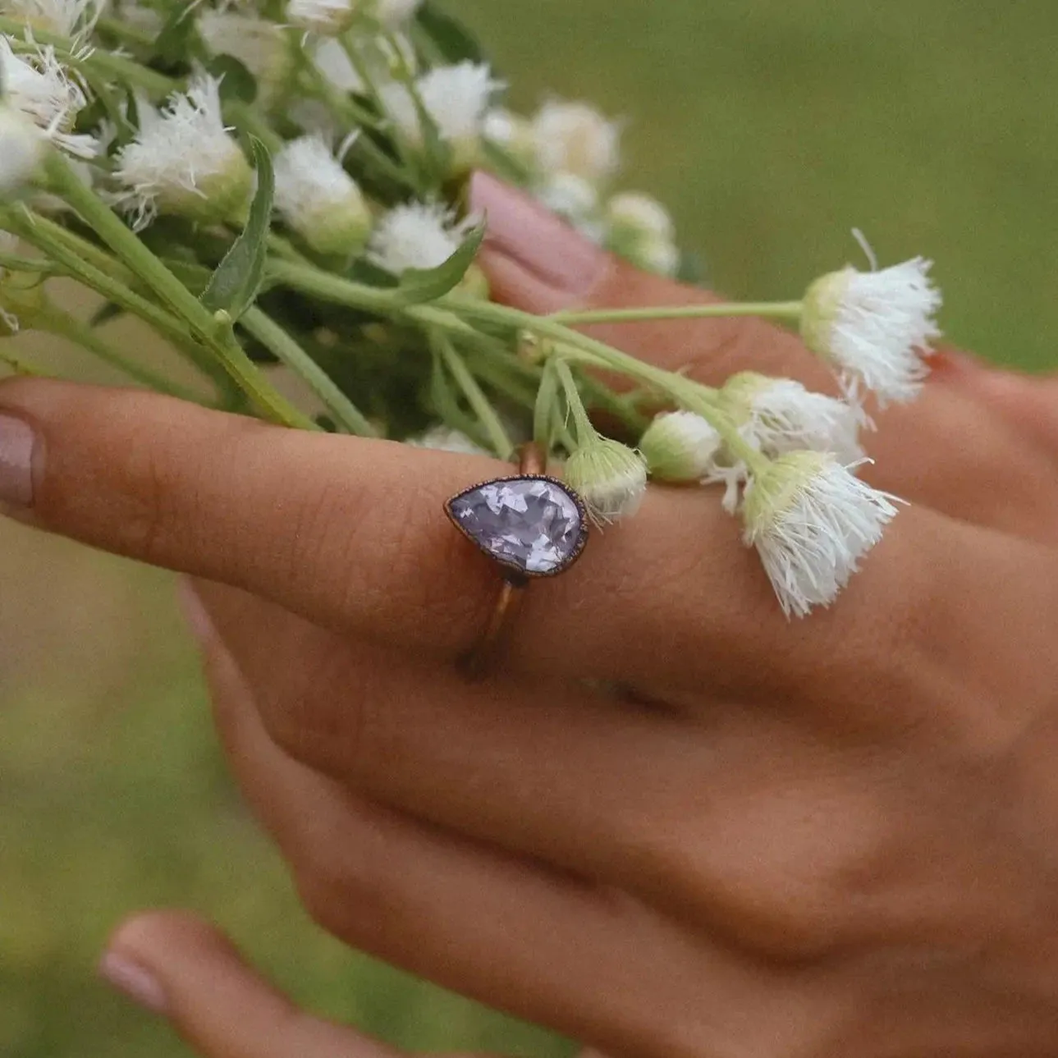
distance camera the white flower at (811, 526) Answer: 15.5 cm
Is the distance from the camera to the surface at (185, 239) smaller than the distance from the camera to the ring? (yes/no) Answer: no
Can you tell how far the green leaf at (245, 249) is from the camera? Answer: 14.6 cm
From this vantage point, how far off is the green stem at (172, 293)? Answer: 14.5 cm
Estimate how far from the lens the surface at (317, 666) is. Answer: 17.9 cm
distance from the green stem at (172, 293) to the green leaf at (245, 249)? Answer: 0.7 cm
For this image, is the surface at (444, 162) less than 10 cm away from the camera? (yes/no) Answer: no
